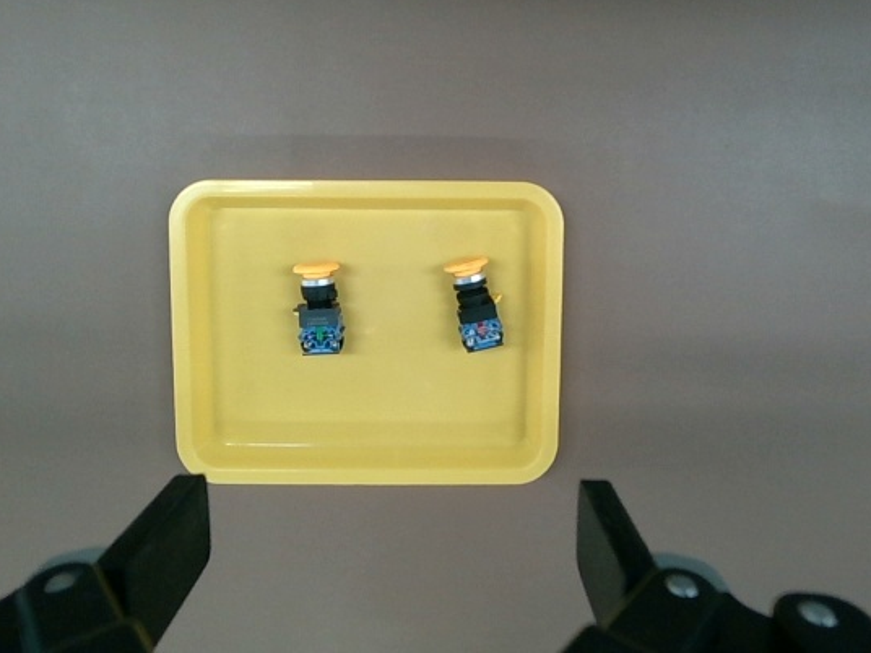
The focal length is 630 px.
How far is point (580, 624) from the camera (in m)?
0.595
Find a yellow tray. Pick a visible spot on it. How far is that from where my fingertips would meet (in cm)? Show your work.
Where the fingertips would meet: at (399, 494), depth ≈ 16.4 cm
Yellow tray: at (407, 408), depth ≈ 57.5 cm
Forward = object depth - fingertip depth = 57.5 - 16.4 = 41.1 cm
Right of the fingertips ≈ -2.0 cm
Down from the fingertips ≈ 7.1 cm
Total distance = sqrt(forward^2 + right^2 + down^2) = sqrt(41.1^2 + (-2.0)^2 + 7.1^2) = 41.8 cm
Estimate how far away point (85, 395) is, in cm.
57.2
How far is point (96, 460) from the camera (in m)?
0.578
